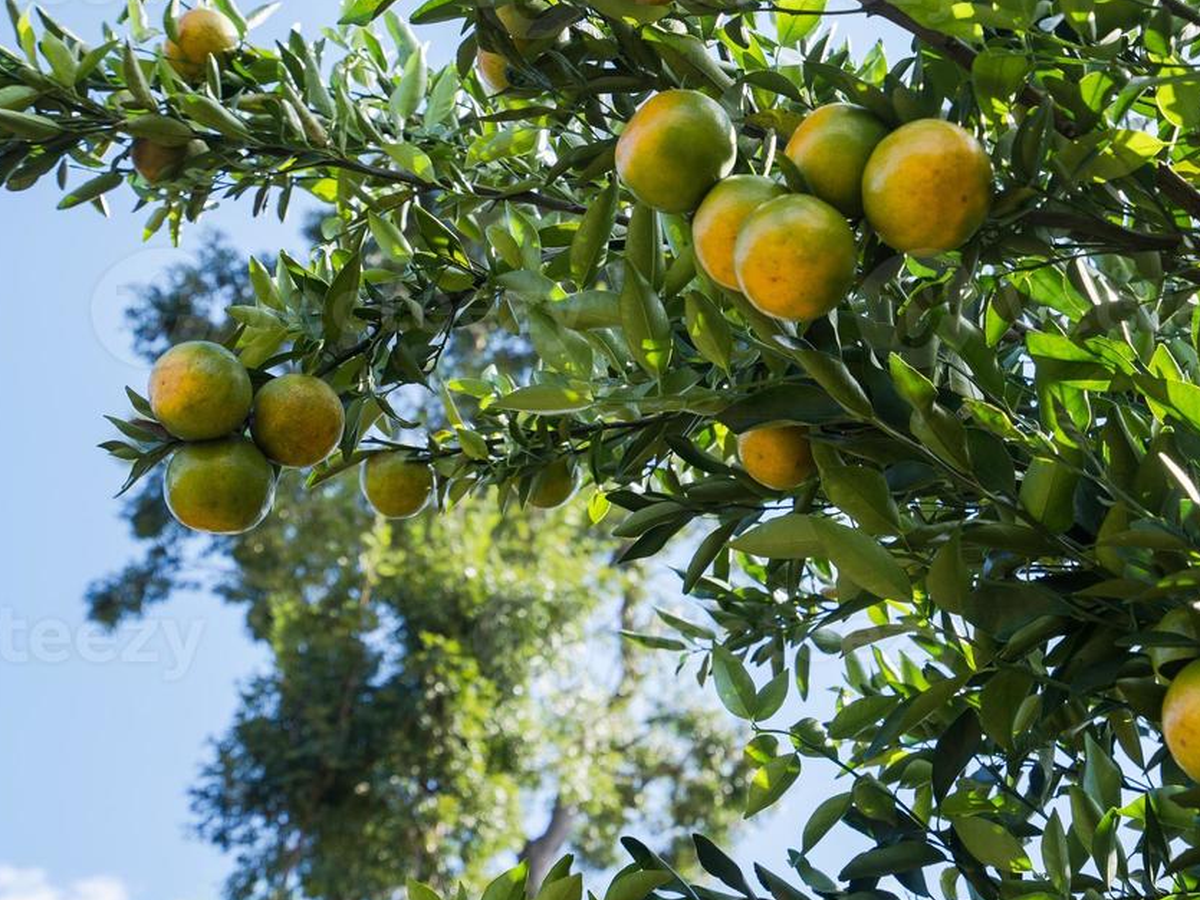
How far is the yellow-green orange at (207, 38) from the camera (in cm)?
172.7
